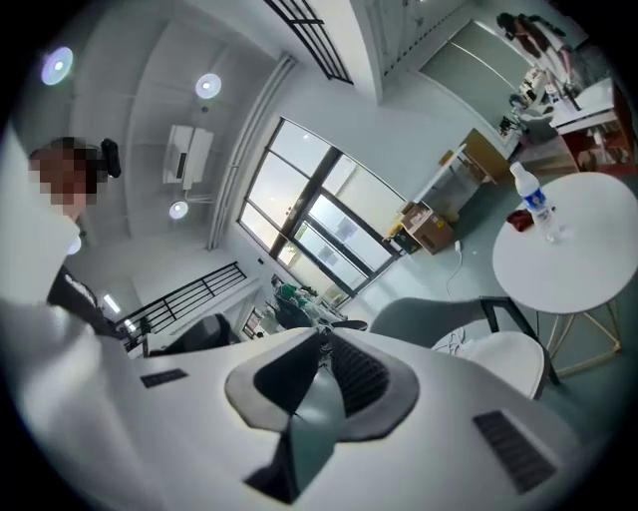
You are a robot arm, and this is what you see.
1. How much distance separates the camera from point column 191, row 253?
Close to 398.5 centimetres.
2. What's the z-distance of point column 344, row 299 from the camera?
About 406.7 centimetres.
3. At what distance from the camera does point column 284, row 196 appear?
Estimated at 374.5 centimetres.
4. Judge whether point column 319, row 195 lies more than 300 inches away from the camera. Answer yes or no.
No.
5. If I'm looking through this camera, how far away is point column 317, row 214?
I'd say 358.2 centimetres.
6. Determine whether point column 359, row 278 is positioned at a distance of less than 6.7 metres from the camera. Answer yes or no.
Yes.
